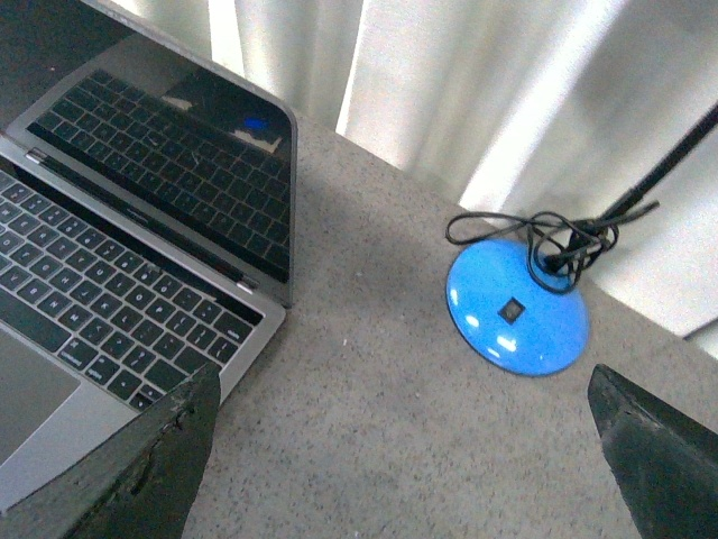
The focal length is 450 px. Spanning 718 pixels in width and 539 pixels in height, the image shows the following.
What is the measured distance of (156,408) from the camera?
8.0cm

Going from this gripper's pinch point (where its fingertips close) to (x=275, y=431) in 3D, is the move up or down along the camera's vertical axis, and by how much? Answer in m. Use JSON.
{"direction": "down", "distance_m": 0.089}

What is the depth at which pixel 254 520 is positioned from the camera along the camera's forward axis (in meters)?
0.285

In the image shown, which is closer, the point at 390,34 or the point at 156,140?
the point at 156,140

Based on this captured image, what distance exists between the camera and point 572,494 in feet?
1.106

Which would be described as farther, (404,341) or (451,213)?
(451,213)

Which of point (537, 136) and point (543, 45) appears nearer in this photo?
point (543, 45)

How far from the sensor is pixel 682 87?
1.045ft

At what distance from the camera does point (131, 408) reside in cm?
29.6

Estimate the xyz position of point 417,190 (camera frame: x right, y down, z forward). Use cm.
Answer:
(6.3, -9.1, 48.2)

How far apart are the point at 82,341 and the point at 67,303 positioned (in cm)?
3.4

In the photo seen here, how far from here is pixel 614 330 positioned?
43.4 cm

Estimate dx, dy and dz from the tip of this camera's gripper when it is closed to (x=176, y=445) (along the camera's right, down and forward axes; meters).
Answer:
(-0.040, 0.007, -0.023)

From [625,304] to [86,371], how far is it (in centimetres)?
48.6

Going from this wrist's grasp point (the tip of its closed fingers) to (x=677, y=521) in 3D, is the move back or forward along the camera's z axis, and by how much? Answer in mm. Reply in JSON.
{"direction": "back", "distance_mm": 25}

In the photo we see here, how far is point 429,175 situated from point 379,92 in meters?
0.113

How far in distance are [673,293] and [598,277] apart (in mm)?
66

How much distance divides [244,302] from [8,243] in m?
0.185

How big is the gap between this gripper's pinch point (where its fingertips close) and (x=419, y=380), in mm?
272

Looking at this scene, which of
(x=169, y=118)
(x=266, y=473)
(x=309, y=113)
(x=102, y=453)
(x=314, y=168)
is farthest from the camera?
(x=309, y=113)

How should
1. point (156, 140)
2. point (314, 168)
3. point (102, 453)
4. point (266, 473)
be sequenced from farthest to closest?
point (314, 168) → point (266, 473) → point (156, 140) → point (102, 453)

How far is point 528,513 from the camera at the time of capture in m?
0.323

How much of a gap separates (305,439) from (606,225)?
283 mm

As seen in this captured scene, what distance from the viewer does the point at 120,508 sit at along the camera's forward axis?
0.208 ft

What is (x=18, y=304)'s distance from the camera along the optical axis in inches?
12.47

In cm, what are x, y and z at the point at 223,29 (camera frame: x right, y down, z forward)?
(-14.8, -26.8, 48.4)

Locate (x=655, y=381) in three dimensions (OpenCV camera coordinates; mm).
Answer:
(276, 99, 412)
